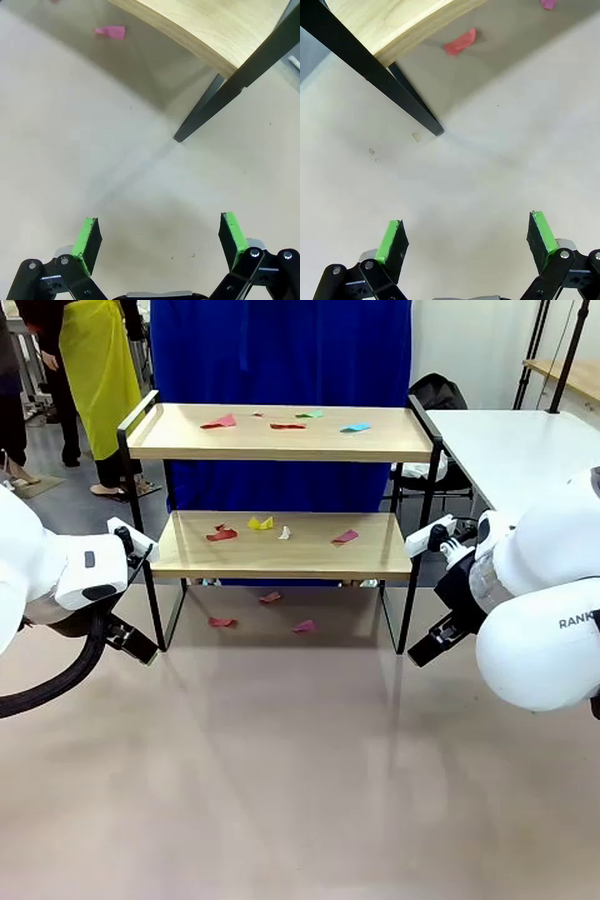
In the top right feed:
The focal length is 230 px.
Q: how far apart the red scrap seen at (461, 41) and the surface at (584, 70)
Reply in plain English.
A: My estimate is 6.2 inches.
Q: The red scrap seen at (461, 41) is how far from the camera? Reply in plain English.
A: The depth is 10.5 inches.
Q: Need depth of the surface at (548, 143) from the camera. Reply in plain English.
A: Approximately 9.1 inches.
Q: What's the depth of the surface at (417, 105) in this frame? Reply in plain English.
A: Its depth is about 6.4 inches.
Q: Does the surface at (311, 98) lie farther from the camera than the surface at (552, 173)?
A: yep
Q: Please give distance of the surface at (552, 173) from the surface at (548, 143). Reply in plain English.
A: 1.3 inches
